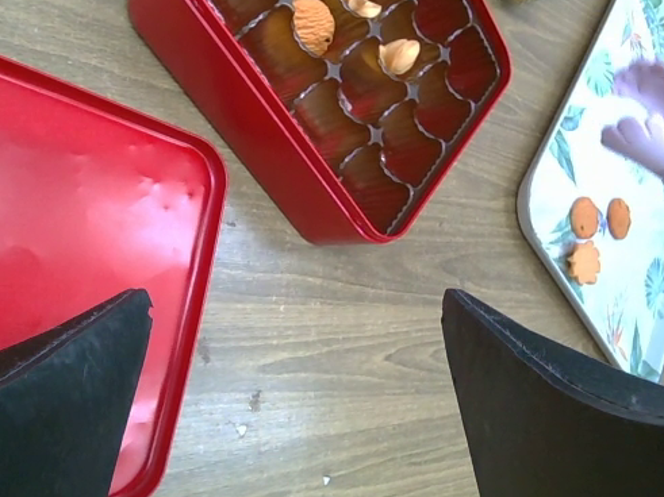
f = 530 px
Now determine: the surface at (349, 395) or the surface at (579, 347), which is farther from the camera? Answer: the surface at (579, 347)
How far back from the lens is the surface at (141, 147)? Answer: approx. 26.0 cm
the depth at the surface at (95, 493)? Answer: approx. 11.5 cm
